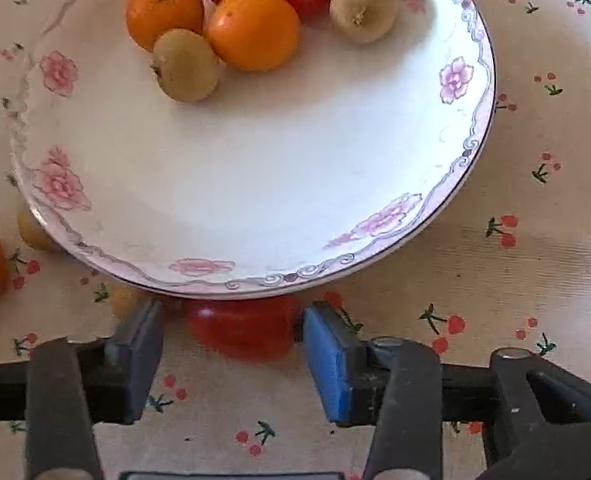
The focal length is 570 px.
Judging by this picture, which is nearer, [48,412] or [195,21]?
[48,412]

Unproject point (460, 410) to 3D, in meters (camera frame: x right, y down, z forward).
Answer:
(0.028, 0.029, 0.092)

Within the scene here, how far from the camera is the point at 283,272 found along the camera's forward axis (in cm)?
16.9

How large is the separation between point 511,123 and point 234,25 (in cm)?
11.6

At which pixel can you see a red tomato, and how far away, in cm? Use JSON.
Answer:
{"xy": [242, 327], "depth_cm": 17.6}

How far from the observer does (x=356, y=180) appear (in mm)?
204

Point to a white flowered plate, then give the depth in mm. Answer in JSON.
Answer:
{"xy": [250, 169], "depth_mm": 214}

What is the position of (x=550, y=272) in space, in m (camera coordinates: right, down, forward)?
(0.092, 0.013, 0.193)

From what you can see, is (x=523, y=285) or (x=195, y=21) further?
(x=195, y=21)

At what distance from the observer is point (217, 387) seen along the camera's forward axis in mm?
190

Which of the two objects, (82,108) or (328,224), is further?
(82,108)

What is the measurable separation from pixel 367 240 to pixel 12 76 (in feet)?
0.639

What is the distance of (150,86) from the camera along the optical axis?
23.2 centimetres

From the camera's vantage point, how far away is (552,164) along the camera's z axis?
20.7cm

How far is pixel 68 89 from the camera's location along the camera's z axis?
220mm

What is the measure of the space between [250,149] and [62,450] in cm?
16.6

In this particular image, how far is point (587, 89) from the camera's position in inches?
8.56

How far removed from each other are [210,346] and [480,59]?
5.37 inches

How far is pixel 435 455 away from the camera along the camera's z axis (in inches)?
2.65
